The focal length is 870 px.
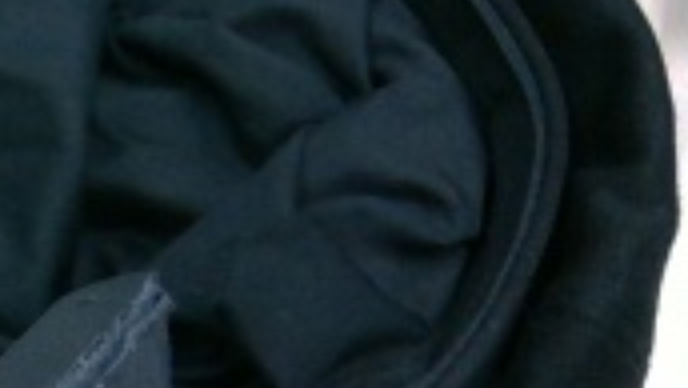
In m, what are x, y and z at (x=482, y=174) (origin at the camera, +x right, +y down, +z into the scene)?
(0.031, -0.004, 0.196)

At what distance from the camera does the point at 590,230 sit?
0.172 meters

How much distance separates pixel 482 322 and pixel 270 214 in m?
0.051

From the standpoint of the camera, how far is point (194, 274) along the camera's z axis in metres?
0.158

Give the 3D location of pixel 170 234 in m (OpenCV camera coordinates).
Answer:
(-0.041, 0.010, 0.209)

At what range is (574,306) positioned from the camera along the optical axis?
6.39 inches

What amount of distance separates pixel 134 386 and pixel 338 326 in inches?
2.80

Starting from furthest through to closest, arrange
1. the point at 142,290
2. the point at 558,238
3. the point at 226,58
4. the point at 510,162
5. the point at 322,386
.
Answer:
the point at 226,58
the point at 510,162
the point at 558,238
the point at 322,386
the point at 142,290

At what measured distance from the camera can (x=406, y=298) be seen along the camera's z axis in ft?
0.578

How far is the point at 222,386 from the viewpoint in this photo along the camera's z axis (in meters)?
0.161

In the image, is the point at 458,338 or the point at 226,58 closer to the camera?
the point at 458,338

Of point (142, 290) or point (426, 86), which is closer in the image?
point (142, 290)

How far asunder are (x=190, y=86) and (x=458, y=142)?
0.233 feet

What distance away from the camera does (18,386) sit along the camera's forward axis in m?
0.075

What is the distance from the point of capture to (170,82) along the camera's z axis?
0.740 ft

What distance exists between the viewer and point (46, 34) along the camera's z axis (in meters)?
0.199

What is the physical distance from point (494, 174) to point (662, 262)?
4.5 cm

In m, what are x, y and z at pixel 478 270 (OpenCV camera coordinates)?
(0.028, 0.016, 0.179)

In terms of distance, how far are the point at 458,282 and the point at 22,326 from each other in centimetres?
9.0

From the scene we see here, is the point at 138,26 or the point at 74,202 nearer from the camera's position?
the point at 74,202

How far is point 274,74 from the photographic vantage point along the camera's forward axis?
215mm

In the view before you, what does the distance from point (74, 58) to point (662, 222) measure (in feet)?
0.430

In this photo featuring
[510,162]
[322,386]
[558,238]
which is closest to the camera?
[322,386]
